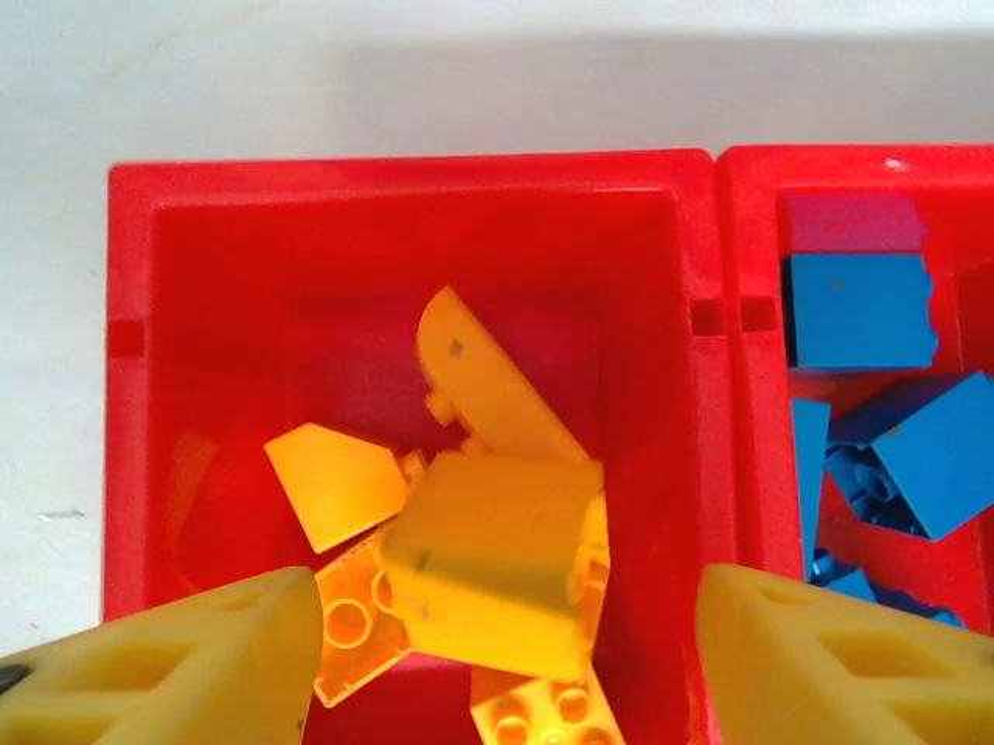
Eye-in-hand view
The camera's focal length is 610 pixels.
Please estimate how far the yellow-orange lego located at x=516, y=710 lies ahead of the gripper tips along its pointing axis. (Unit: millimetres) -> Counting only the direction the gripper points, the yellow-orange lego located at x=516, y=710 is ahead of the jaw tips by 30 mm.
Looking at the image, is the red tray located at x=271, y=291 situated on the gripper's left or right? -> With respect to the fingers, the red tray located at x=271, y=291 is located on the left.
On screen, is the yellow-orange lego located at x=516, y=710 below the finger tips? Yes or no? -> Yes.
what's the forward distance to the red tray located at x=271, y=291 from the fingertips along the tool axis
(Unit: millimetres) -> Moving straight along its axis, the tool tip reaches the level of the red tray located at x=271, y=291 after 94 mm.
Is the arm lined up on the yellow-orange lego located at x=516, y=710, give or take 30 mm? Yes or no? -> no
